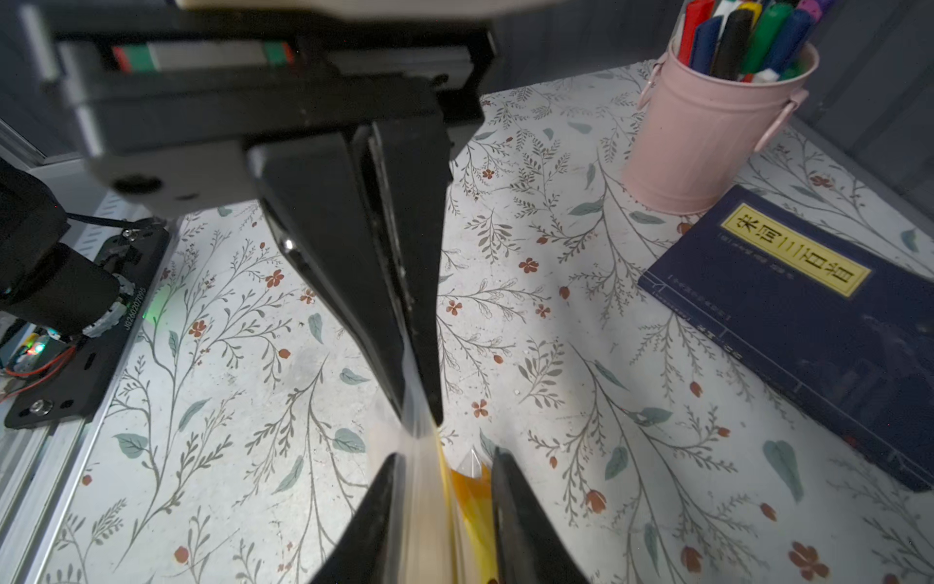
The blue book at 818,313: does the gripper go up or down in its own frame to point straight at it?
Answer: Down.
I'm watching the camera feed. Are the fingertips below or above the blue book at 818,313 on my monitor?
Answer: Below.
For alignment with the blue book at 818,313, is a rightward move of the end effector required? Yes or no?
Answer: yes
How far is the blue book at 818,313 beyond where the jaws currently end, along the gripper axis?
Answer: About 13.6 cm.
